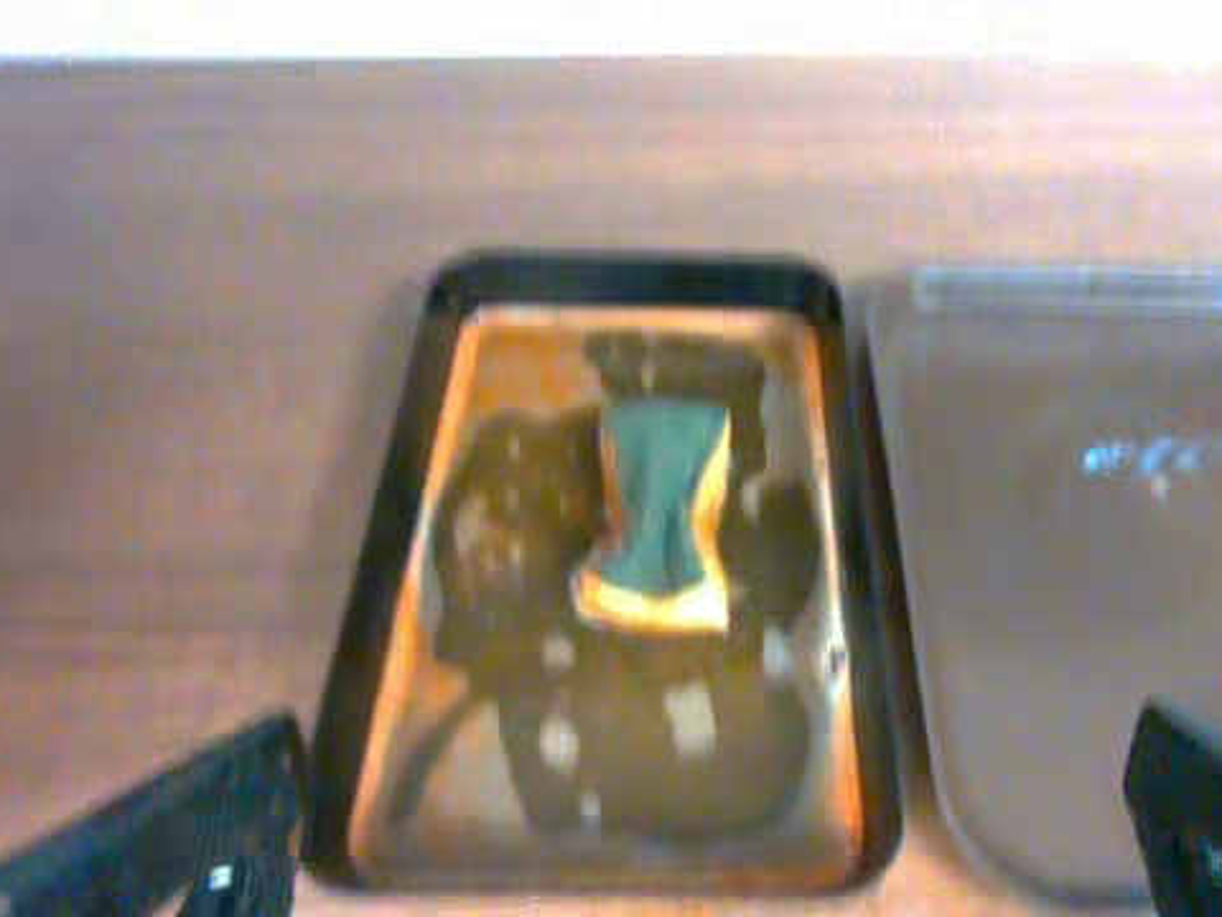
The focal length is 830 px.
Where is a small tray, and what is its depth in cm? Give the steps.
Pixel: (406, 587)
Opposite edges: (358, 572), (867, 578)
Size in pixels = √((867 - 358)² + (578 - 572)²) = 509 px
Physical size ≈ 19.8 cm
Distance from the camera = focal length × physical size / size in pixels = 830 × 19.8 / 509 = 32.3 cm
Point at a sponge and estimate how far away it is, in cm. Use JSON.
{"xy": [663, 510], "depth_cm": 32.6}
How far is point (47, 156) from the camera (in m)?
0.46
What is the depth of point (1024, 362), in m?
0.40
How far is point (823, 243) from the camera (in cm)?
44.8
